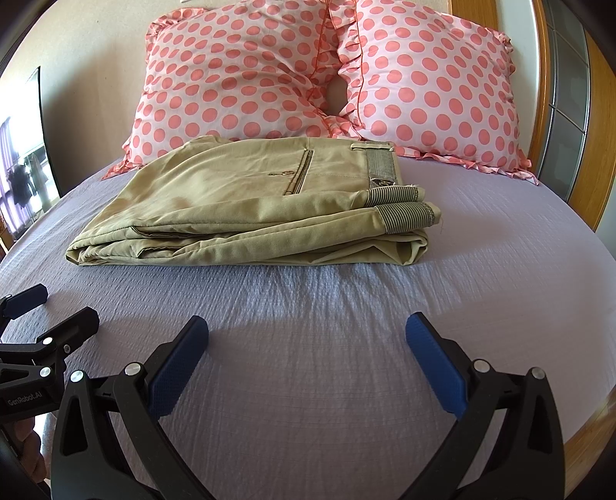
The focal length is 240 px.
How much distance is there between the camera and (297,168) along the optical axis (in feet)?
0.75

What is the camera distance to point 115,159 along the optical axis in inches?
22.07

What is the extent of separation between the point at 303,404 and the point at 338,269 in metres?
0.09

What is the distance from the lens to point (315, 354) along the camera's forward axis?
105mm

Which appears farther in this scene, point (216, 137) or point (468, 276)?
point (216, 137)

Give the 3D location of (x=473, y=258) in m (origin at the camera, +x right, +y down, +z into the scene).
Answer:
(0.130, 0.006, 0.153)

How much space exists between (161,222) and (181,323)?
0.211ft

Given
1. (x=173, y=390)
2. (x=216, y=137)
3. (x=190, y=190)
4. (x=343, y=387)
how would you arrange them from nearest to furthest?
(x=173, y=390) → (x=343, y=387) → (x=190, y=190) → (x=216, y=137)

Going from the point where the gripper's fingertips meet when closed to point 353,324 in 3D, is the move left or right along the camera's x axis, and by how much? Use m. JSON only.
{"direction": "right", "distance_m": 0.023}

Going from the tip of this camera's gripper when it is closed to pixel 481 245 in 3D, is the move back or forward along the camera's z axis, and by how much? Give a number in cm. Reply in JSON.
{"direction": "forward", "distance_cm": 3.5}

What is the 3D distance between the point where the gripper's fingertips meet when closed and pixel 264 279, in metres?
0.04

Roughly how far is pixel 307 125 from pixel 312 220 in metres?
0.31

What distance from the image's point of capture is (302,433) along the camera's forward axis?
7.5 cm

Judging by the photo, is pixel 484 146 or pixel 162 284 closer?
pixel 162 284

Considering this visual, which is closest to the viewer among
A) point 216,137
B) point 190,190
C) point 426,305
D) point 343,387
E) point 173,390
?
point 173,390

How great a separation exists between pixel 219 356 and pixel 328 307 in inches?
2.47

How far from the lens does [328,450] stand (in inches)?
2.71

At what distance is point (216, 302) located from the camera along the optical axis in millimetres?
129

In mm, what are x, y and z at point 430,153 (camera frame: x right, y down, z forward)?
(211, -167, 345)

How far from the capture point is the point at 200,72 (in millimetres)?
329

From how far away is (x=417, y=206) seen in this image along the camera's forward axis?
12.9 centimetres

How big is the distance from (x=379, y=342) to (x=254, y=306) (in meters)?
0.07

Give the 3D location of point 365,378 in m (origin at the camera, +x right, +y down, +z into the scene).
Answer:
(0.026, 0.058, 0.094)

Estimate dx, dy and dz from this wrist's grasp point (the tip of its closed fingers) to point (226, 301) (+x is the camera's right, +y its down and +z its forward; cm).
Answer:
(-4.8, -0.7, 0.0)

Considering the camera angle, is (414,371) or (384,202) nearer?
(414,371)

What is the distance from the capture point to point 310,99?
42.4 centimetres

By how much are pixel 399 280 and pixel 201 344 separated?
118 millimetres
